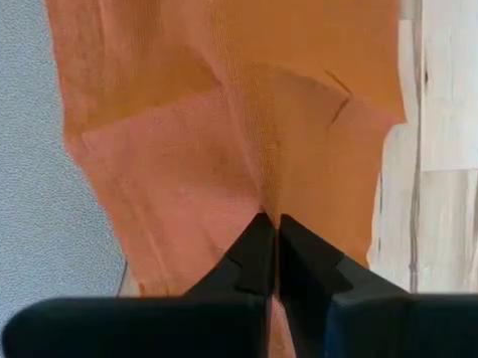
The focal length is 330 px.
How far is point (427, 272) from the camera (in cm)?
19.4
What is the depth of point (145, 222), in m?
0.168
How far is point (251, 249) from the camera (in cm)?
7.7
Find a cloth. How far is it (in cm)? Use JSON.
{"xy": [187, 116], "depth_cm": 15.5}
